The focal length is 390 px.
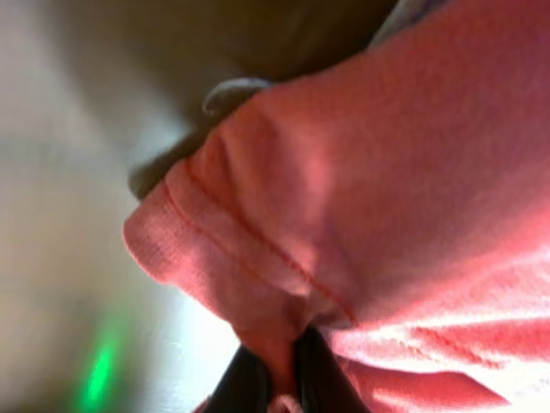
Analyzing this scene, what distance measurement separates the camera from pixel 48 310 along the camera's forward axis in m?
0.104

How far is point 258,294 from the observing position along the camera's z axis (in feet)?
0.284

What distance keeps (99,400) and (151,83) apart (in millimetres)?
147

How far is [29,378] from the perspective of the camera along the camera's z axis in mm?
138

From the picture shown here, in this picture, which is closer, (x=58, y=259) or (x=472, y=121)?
(x=472, y=121)

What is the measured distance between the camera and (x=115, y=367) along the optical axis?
133 millimetres

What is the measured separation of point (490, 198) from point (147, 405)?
0.155 m

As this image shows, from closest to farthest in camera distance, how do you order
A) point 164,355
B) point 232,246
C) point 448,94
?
point 448,94 → point 232,246 → point 164,355

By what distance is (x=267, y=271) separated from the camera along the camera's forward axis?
8.5 cm

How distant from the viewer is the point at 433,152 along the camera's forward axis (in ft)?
0.219

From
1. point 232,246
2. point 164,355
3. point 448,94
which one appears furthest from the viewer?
point 164,355

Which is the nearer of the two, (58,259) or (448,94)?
(448,94)

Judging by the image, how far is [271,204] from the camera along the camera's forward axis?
0.075 meters

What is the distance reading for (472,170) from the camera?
68 mm

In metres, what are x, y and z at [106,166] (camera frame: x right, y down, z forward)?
(-0.029, -0.007, 0.069)

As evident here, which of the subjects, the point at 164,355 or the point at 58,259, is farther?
the point at 164,355

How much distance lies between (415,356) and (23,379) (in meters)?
0.134

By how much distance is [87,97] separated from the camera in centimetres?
5.9

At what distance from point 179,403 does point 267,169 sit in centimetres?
13.4

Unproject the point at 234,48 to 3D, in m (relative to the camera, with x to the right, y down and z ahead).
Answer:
(-0.006, -0.022, 0.055)

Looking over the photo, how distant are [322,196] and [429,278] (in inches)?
1.28

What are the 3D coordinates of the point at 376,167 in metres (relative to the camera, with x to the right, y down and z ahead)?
(0.018, -0.007, 0.070)

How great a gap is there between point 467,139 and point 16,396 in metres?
0.179
